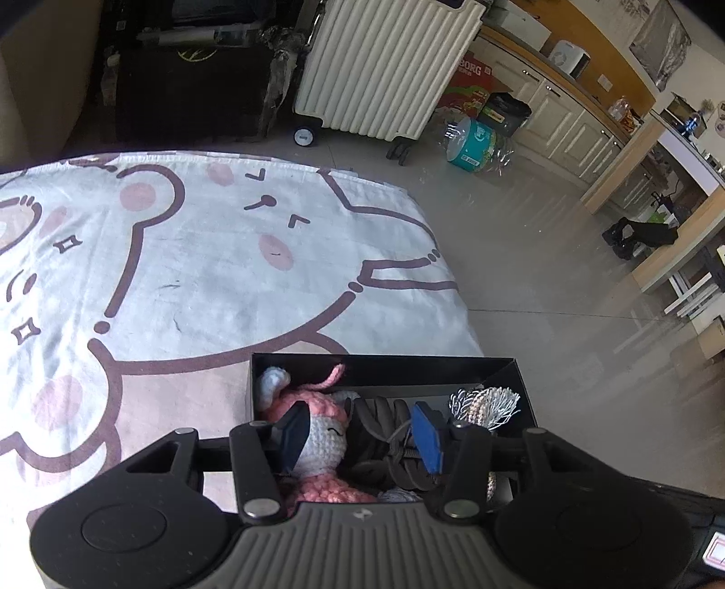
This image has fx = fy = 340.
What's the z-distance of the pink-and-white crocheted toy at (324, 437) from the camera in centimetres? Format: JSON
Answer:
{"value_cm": 18.0}
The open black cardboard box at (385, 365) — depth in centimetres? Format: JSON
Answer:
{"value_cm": 21.4}
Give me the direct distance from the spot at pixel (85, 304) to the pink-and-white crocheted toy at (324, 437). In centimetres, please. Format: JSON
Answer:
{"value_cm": 22.5}
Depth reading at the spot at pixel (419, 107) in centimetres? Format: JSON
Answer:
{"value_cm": 71.0}
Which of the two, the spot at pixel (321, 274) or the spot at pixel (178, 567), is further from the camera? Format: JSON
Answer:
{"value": "spot at pixel (321, 274)"}
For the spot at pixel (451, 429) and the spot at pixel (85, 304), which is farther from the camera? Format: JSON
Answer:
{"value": "spot at pixel (85, 304)"}
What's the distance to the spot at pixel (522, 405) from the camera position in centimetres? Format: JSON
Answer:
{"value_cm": 23.2}
